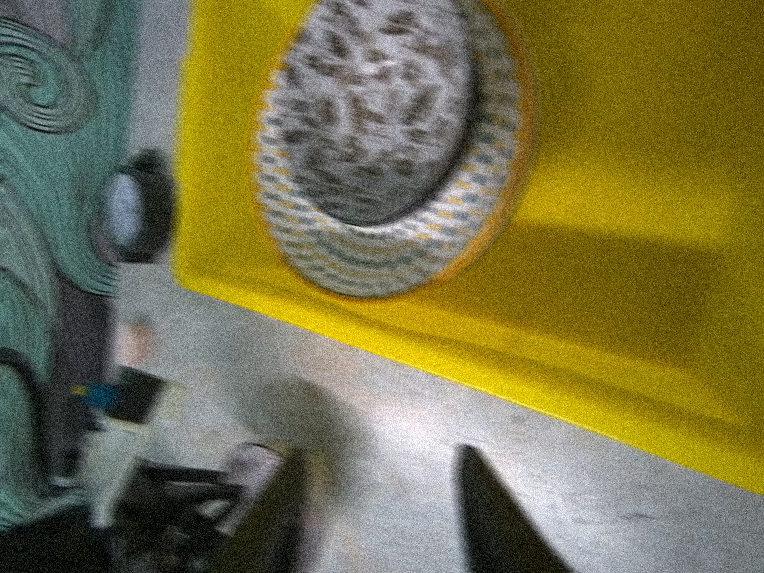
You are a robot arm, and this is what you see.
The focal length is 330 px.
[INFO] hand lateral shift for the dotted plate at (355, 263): 15 mm left
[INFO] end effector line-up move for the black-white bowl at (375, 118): 0 mm left; 78 mm up
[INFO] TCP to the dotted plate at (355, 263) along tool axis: 166 mm
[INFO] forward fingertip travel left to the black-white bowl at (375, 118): 177 mm
